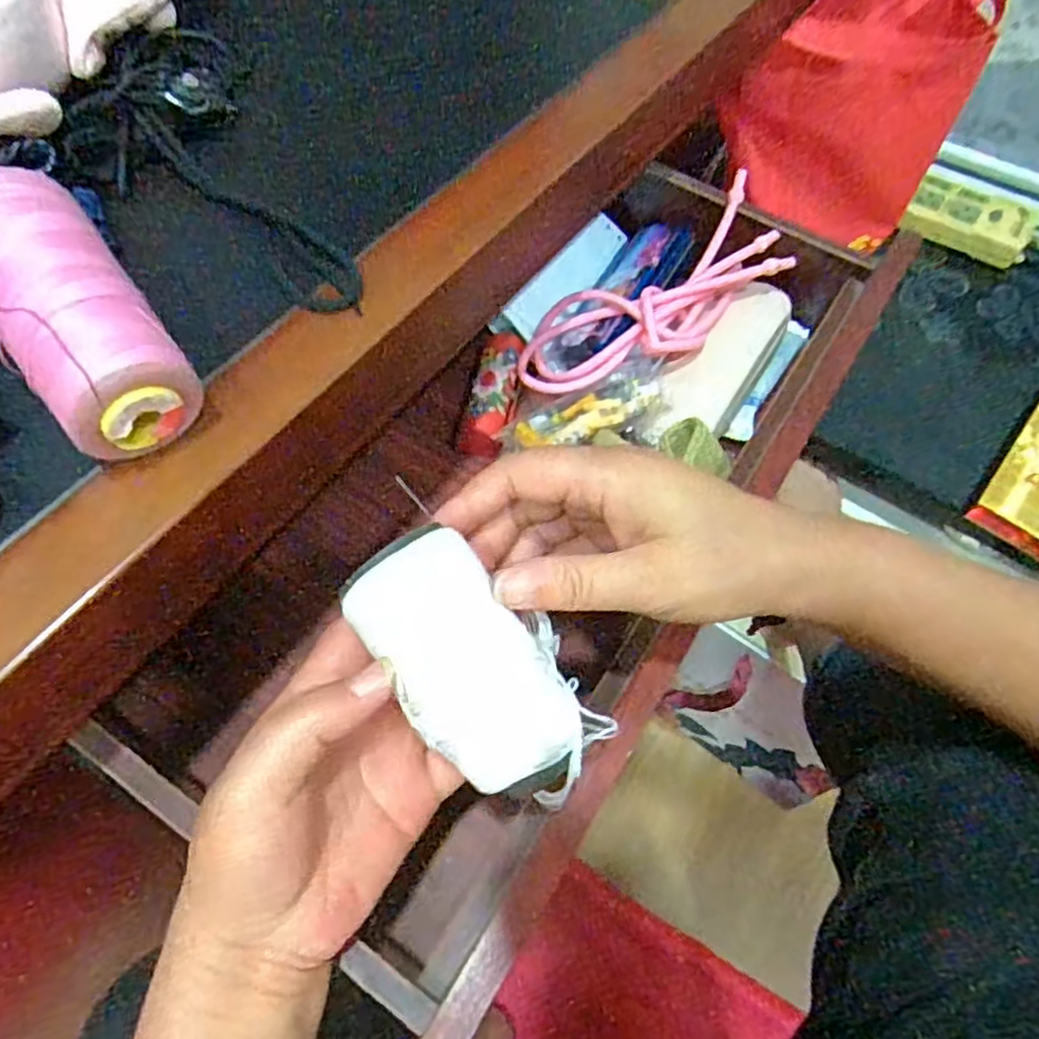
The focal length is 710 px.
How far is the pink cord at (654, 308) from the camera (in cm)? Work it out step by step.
Opposite edges: (545, 394), (770, 231)
Actual size ≈ 19.3 cm
Size in the image = √((770 − 545)² + (394 − 231)²) = 278 px
Distance from the camera = focal length × actual size ÷ size in the image = 710 × 19.3 ÷ 278 = 49.3 cm
